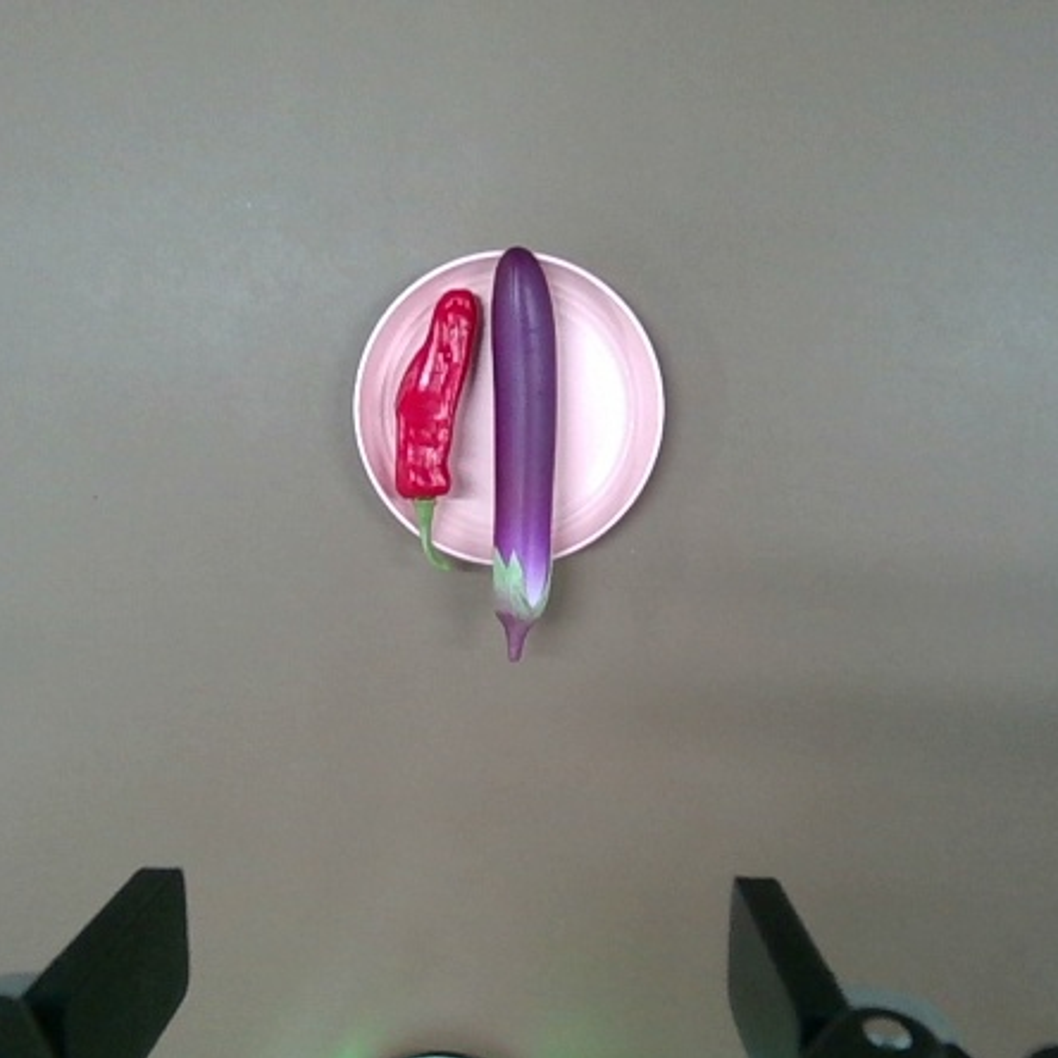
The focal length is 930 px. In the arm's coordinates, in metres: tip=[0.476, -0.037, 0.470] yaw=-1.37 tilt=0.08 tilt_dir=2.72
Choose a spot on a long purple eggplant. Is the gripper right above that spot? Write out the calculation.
Long purple eggplant: pixel (523, 332)
Spot straight below the gripper: (531, 582)
Error right in the picture ≈ -0.003 m
Error up in the picture ≈ 0.151 m
Picture right, in the arm's axes = (cos(yaw), sin(yaw)) = (cos(-1.37), sin(-1.37)) = (0.199, -0.980)
Picture up, in the arm's axes = (-sin(yaw), cos(yaw)) = (0.980, 0.199)
Move = error right × picture right + error up × picture up = -0.003 × (0.199, -0.980) + 0.151 × (0.980, 0.199) = (0.147, 0.033) m
Goal = tip + move = (0.476, -0.037) + (0.147, 0.033) = (0.623, -0.004) m
Length of the move = √(0.147² + 0.033²) = 0.151 m
Lined up (within 0.02 m)? 0.151 ≥ 0.02, so no
